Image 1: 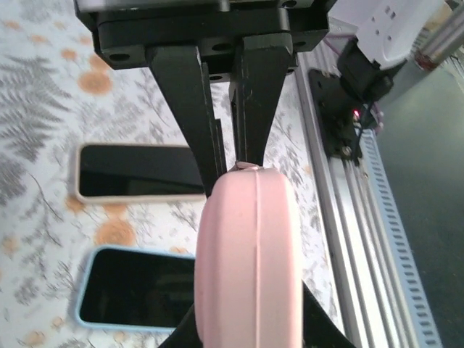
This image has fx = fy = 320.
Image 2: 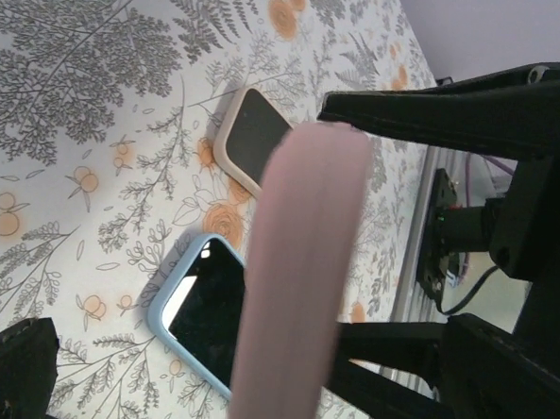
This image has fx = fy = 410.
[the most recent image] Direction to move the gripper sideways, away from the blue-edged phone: right.
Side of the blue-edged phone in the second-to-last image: left.
